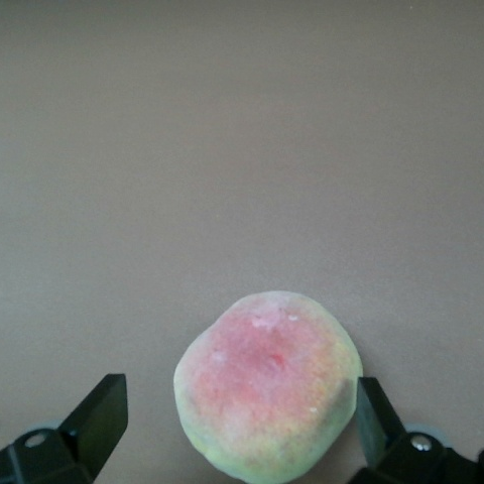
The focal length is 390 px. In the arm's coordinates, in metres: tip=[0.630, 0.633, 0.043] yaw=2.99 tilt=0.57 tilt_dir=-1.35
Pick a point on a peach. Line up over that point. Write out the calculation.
Peach: at (266, 378)
Spot straight below the gripper: (245, 385)
Error right in the image ≈ 0.015 m
Error up in the image ≈ 0.000 m
Image right, in the arm's axes = (cos(yaw), sin(yaw)) = (cos(2.99), sin(2.99)) = (-0.989, 0.151)
Image up, in the arm's axes = (-sin(yaw), cos(yaw)) = (-0.151, -0.989)
Move = error right × image right + error up × image up = 0.015 × (-0.989, 0.151) + 0.000 × (-0.151, -0.989) = (-0.015, 0.002) m
Goal = tip + move = (0.630, 0.633) + (-0.015, 0.002) = (0.615, 0.635) m
Distance to move = √((-0.015)² + 0.002²) = 0.015 m
Lined up before the move (within 0.02 m)? 0.015 < 0.02, so yes
